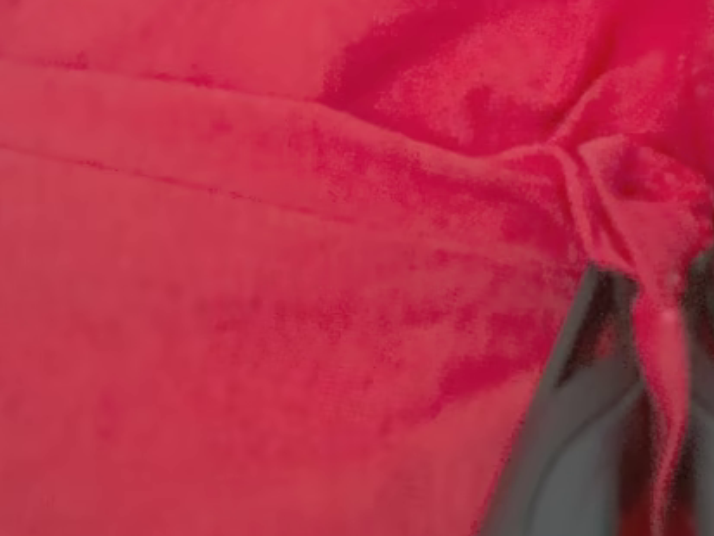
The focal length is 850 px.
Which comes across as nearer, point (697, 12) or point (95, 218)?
point (697, 12)

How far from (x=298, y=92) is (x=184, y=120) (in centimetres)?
1.6

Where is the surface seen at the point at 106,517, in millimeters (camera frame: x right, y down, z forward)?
(-27, 28, 110)

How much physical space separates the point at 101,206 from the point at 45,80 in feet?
0.071

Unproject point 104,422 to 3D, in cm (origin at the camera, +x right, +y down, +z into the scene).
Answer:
(-2.8, 1.8, 11.4)

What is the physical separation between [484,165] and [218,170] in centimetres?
3.4

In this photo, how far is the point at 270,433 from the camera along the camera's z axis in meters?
0.105

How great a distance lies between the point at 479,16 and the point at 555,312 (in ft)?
0.134

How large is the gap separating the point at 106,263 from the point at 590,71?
6.4cm

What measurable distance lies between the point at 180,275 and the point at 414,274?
0.029 m

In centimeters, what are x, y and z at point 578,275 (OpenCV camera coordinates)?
(2.4, 0.1, 9.2)

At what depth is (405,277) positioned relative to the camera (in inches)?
4.05

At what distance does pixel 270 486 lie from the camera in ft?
0.339

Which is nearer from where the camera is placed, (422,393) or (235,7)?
(422,393)

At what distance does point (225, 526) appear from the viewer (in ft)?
0.341

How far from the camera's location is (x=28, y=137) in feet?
0.424

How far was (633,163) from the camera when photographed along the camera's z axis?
92mm

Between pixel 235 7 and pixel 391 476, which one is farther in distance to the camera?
pixel 235 7

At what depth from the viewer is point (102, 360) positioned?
116 mm

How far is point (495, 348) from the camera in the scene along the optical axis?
9.6cm

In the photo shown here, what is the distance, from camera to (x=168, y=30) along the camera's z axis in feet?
0.412
